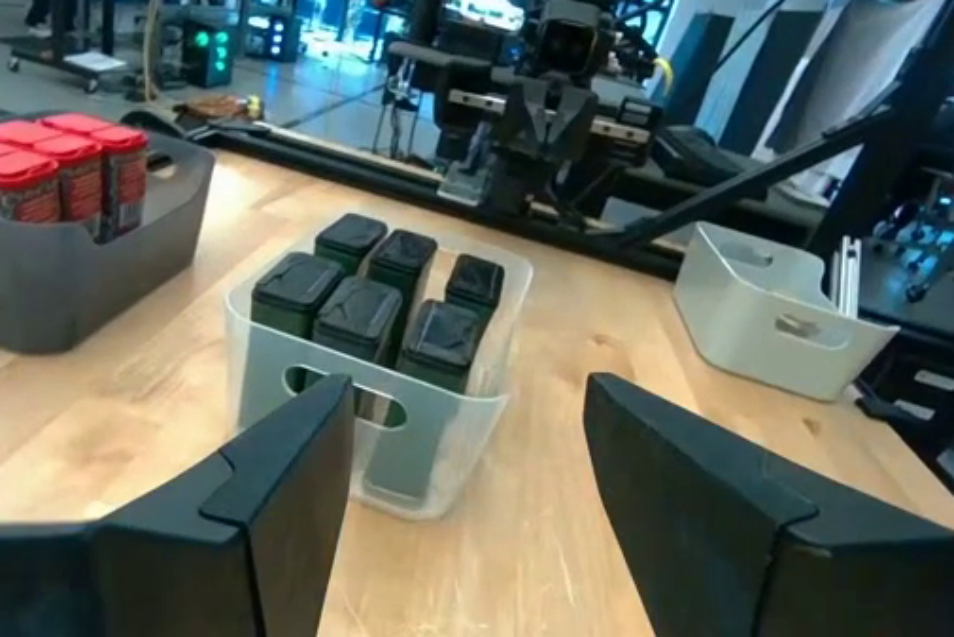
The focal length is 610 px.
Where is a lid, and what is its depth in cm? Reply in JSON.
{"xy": [295, 286], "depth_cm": 29.5}
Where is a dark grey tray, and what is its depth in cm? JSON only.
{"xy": [27, 295], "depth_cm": 31.6}
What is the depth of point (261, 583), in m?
0.07
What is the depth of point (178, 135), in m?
0.67
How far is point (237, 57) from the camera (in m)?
4.54
